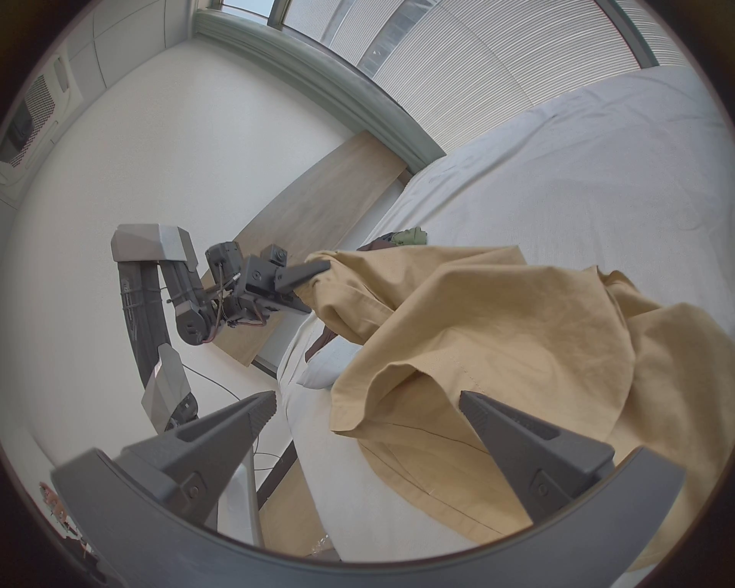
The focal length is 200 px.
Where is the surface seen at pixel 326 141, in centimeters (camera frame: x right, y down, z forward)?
(-25.1, -96.4, 104.4)

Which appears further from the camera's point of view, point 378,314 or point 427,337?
point 378,314

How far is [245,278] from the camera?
0.651 feet

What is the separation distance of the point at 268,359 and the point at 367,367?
853mm

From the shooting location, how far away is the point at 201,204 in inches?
28.38

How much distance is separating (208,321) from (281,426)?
90.2cm

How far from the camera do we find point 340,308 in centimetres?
17.9

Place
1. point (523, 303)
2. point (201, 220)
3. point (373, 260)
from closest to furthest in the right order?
point (523, 303) < point (373, 260) < point (201, 220)

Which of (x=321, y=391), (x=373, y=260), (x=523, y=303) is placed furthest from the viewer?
(x=321, y=391)

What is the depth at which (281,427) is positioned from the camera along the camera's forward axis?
0.844 meters

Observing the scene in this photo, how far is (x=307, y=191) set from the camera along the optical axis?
912 millimetres

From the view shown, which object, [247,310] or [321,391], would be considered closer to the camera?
[247,310]

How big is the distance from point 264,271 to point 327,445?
284mm

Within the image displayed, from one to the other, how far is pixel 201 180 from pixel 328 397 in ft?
3.693

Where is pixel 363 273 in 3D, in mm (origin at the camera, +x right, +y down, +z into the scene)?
(-3, -23, 215)

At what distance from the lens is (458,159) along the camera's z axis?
0.752 meters

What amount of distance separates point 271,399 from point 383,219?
39.61 inches

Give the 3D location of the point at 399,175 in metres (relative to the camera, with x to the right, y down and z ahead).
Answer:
(0.216, -0.775, 1.163)

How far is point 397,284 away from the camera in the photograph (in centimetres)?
20.4

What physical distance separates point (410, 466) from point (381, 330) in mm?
146

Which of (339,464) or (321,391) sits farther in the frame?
(321,391)

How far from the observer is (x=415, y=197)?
812mm

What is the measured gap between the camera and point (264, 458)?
77.9cm
